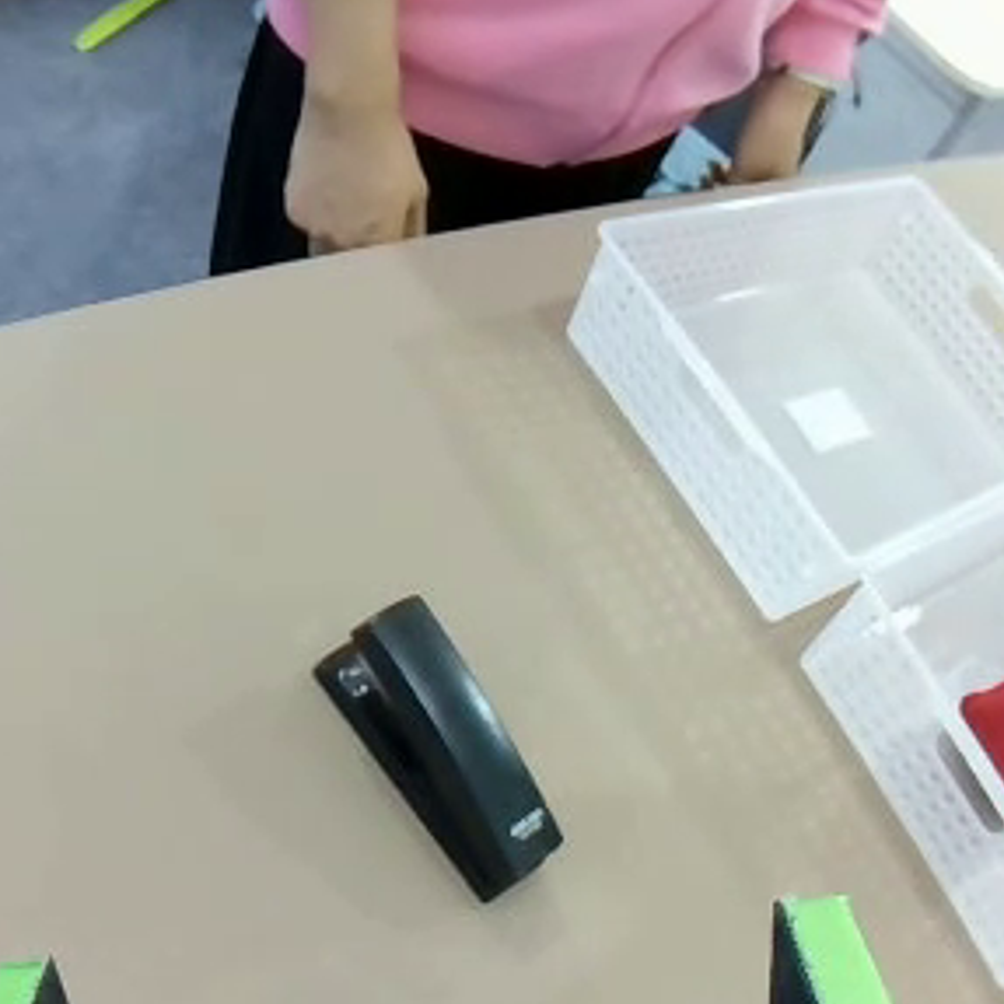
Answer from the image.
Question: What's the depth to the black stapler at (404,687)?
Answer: Depth: 18.5 in.

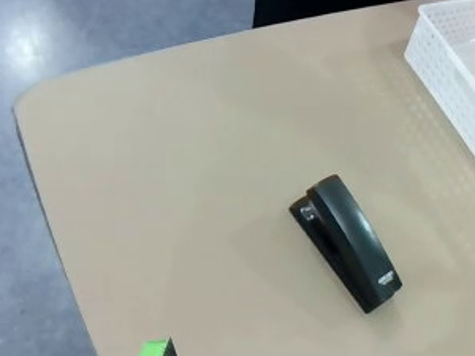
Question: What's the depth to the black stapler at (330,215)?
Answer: Depth: 18.5 in.

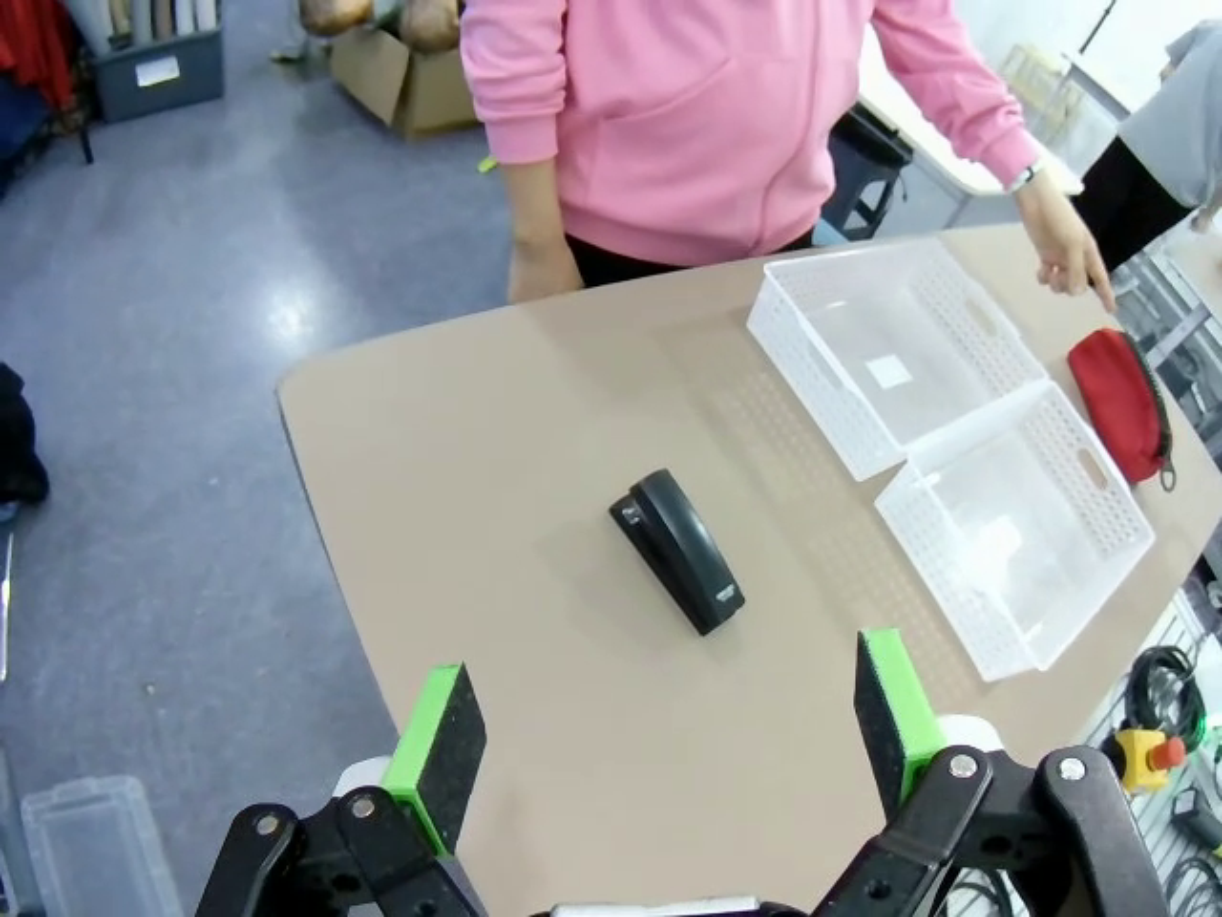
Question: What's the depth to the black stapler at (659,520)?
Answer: Depth: 18.5 in.

